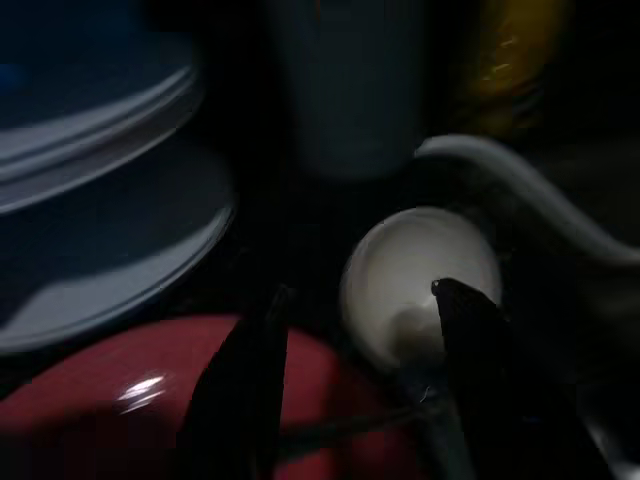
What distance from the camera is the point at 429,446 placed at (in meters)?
0.158

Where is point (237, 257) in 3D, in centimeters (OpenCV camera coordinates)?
(-5.5, 1.1, 26.8)

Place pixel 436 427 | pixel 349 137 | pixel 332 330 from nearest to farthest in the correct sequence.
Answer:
1. pixel 436 427
2. pixel 332 330
3. pixel 349 137

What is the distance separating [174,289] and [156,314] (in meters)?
0.018

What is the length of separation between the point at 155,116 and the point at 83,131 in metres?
0.033

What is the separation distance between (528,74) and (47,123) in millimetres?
357

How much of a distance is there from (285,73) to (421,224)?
6.47 inches

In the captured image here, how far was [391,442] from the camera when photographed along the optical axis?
161 millimetres

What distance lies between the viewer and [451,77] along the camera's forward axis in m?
0.360

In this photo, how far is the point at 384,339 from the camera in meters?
0.186

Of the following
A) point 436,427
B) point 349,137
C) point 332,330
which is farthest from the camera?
point 349,137

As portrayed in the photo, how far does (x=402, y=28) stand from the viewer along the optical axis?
250 mm

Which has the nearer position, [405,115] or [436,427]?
[436,427]

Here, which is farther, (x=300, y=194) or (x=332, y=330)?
(x=300, y=194)

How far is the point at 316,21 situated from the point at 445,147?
6.15 inches

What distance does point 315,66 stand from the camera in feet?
0.863

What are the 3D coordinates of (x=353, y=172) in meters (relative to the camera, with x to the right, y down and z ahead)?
(0.024, -0.052, 0.314)

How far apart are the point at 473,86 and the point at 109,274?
0.325 meters

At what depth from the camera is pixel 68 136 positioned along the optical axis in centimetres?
17.6

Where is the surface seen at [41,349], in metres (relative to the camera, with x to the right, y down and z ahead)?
(-0.152, 0.059, 0.220)

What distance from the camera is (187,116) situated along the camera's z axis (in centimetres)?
21.8

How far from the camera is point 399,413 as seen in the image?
166mm
